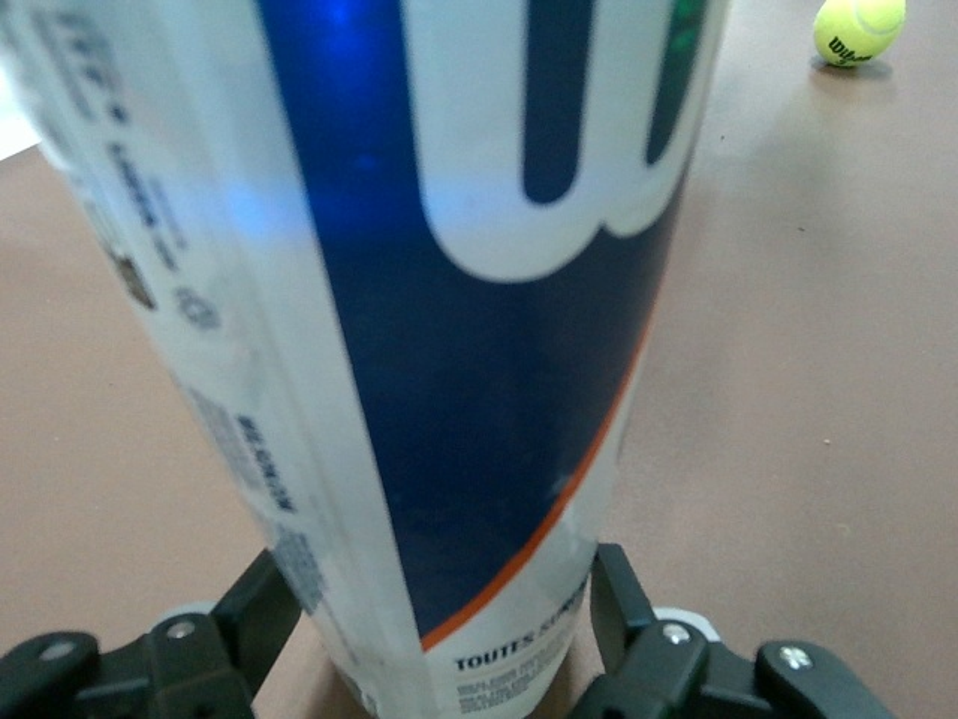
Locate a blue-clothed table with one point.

I don't see the blue-clothed table anywhere in the frame.

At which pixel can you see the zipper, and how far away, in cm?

This photo doesn't show any zipper.

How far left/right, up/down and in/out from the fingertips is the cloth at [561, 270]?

I can't find the cloth in this picture.

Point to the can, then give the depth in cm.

[451, 376], 6.1 cm

